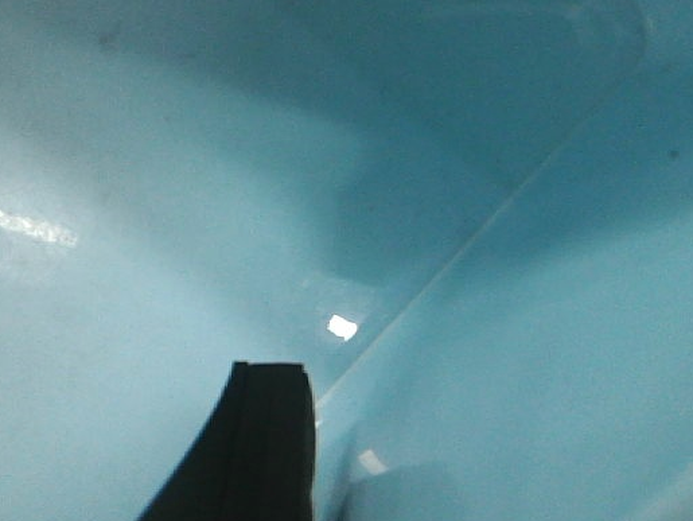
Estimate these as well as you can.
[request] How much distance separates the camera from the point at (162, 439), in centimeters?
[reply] 16.3 centimeters
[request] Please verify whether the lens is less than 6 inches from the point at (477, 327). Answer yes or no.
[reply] Yes
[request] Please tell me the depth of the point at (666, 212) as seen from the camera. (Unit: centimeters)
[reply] 8.3 centimeters
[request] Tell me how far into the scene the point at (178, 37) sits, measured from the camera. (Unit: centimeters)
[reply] 14.0 centimeters
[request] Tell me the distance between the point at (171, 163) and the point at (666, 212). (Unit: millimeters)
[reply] 105 millimeters
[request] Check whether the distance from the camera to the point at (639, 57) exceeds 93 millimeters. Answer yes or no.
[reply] Yes
